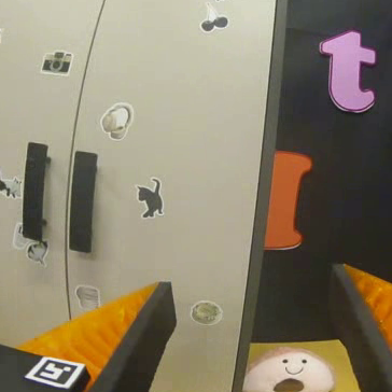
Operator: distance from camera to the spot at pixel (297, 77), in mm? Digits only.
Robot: 962
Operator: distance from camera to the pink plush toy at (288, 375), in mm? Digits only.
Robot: 717
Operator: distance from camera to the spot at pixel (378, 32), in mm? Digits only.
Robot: 940
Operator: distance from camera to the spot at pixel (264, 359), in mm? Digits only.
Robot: 770
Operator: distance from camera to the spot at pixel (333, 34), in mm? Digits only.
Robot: 945
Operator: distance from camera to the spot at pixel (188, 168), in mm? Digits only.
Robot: 464
